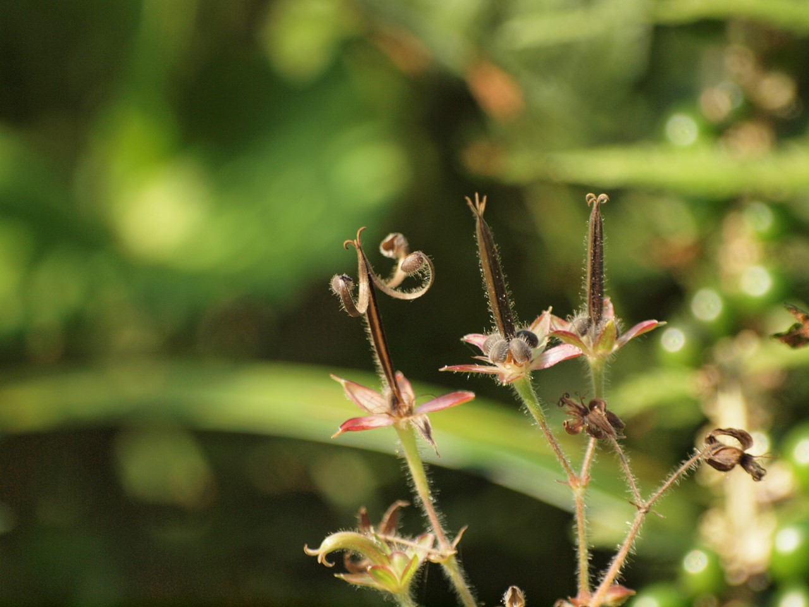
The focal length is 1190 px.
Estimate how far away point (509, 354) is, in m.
0.119
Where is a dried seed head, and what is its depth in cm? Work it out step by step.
Location: (492, 271)
Opposite edges: (476, 193), (508, 337)
Size in the image = √((508 − 476)² + (337 − 193)²) = 148 px
Actual size ≈ 1.5 cm
Depth = focal length × actual size / size in the image = 1190 × 1.5 / 148 = 12.1 cm
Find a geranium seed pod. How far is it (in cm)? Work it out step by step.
Location: (595, 262)
Opposite edges: (595, 195), (595, 329)
Size in the image = 329 − 195 = 134 px
Actual size ≈ 1.4 cm
Depth = focal length × actual size / size in the image = 1190 × 1.4 / 134 = 12.4 cm
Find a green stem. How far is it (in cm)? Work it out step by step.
Location: (583, 490)
Opposite edges: (580, 599), (595, 358)
Size in the image = √((595 − 580)² + (599 − 358)²) = 241 px
Actual size ≈ 2.5 cm
Depth = focal length × actual size / size in the image = 1190 × 2.5 / 241 = 12.3 cm
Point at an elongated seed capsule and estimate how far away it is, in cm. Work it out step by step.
Location: (380, 338)
Opposite edges: (358, 248), (395, 411)
Size in the image = √((395 − 358)² + (411 − 248)²) = 167 px
Actual size ≈ 1.7 cm
Depth = focal length × actual size / size in the image = 1190 × 1.7 / 167 = 12.1 cm
